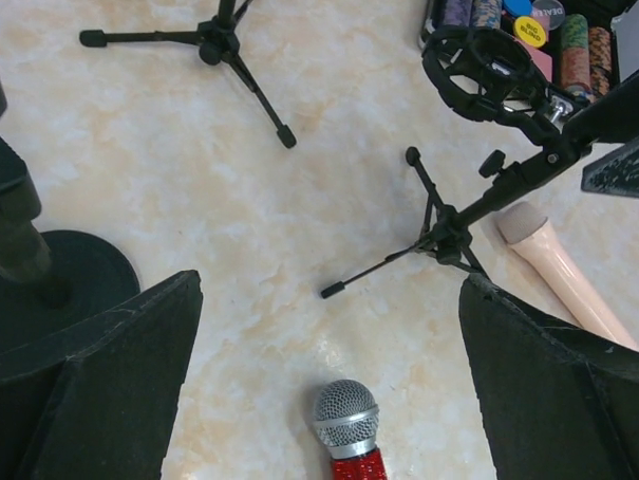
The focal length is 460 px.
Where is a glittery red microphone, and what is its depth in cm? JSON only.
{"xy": [346, 413], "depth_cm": 32.6}
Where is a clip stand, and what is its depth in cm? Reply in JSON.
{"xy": [213, 36], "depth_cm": 42.7}
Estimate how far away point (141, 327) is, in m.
0.104
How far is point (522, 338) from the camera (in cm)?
9.9
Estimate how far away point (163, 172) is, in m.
0.398
